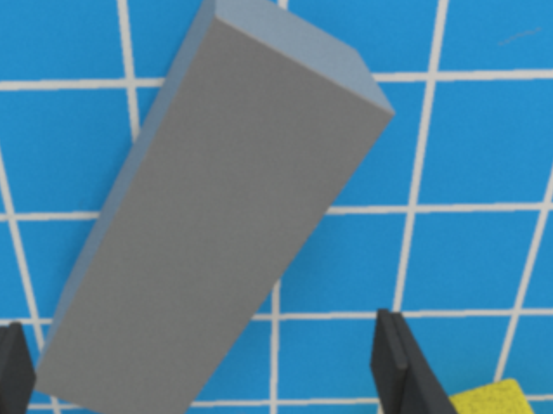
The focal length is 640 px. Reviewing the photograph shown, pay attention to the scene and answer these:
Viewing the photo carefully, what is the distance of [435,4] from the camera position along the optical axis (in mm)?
169

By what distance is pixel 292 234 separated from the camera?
0.14 metres

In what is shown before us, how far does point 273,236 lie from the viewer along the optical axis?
143mm

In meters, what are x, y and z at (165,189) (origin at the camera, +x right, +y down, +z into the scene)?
(-0.024, -0.004, 0.136)

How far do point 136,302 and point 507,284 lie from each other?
4.94 inches

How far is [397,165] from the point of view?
0.622ft

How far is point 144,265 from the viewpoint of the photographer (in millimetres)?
145

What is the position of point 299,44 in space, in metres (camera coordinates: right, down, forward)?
(0.004, -0.034, 0.138)

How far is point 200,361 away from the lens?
6.28 inches

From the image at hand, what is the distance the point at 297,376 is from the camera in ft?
0.74

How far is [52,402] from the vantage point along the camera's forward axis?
226 mm
